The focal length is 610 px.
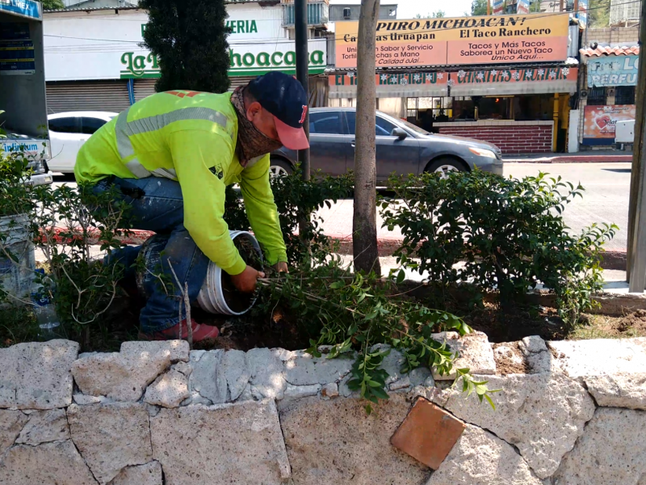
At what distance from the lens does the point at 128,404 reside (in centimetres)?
238

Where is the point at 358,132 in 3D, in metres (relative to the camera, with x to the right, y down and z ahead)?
(0.20, -0.61, 3.39)

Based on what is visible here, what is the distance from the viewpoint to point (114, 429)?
2.39 metres

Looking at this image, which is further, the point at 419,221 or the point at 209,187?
the point at 419,221

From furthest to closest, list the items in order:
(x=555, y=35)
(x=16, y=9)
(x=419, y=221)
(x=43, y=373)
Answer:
(x=555, y=35) → (x=16, y=9) → (x=419, y=221) → (x=43, y=373)

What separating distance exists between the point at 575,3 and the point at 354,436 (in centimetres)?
2166

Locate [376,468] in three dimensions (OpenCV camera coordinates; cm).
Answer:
(22, 91, 244)

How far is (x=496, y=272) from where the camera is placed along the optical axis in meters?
3.29

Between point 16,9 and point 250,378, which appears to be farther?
point 16,9

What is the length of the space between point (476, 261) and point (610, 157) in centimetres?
1696

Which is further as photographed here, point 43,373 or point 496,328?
point 496,328

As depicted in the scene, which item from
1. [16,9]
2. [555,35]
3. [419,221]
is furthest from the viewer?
[555,35]

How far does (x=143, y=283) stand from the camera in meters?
2.98

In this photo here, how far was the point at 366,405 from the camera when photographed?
2.38m

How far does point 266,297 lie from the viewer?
10.2 ft

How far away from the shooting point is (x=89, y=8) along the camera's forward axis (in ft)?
68.4

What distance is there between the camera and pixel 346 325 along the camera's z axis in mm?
2686

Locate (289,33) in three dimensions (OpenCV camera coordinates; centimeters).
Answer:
(-110, -684, 1989)

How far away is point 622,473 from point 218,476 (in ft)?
5.40

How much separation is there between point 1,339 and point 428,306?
220 centimetres

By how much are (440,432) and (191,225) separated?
1.34 meters

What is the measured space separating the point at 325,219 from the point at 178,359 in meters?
5.92

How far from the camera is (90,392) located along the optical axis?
7.94ft
